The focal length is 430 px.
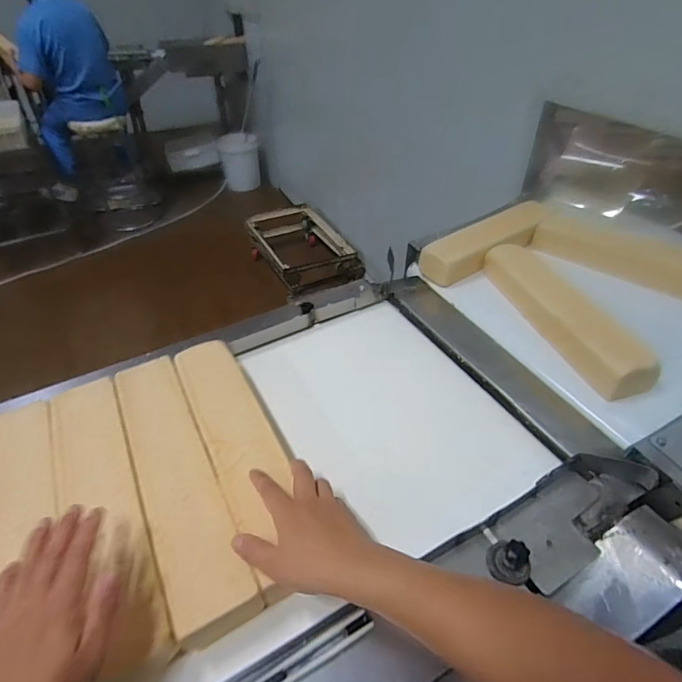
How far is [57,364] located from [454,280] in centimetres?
185.3

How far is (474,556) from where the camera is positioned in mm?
455

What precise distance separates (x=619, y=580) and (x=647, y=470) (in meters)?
0.127

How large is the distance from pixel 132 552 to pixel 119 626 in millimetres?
63

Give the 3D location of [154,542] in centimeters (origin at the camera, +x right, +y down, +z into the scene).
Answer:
(-18.4, 19.8, 42.6)

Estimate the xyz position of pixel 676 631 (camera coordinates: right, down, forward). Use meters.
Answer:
(0.374, 0.324, 0.483)

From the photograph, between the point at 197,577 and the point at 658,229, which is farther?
the point at 658,229

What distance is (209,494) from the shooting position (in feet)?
1.518

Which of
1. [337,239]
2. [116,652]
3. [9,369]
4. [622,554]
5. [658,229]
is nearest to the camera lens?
[116,652]

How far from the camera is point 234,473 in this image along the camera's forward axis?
0.480 meters

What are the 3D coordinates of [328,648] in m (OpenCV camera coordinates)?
(-0.011, 0.278, 0.391)

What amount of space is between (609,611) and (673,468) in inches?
6.84

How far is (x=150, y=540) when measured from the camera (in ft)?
1.402

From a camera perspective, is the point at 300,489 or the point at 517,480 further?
the point at 517,480

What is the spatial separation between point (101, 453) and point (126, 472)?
0.154ft

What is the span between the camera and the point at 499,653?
11.83 inches

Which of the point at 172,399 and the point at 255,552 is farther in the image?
the point at 172,399

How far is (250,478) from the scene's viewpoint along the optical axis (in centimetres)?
46.5

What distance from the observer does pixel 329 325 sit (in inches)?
28.83

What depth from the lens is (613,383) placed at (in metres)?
0.579

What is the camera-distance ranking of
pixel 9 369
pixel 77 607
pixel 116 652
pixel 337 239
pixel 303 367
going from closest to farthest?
pixel 77 607 → pixel 116 652 → pixel 303 367 → pixel 9 369 → pixel 337 239

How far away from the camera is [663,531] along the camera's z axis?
1.448ft

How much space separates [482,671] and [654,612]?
0.758ft
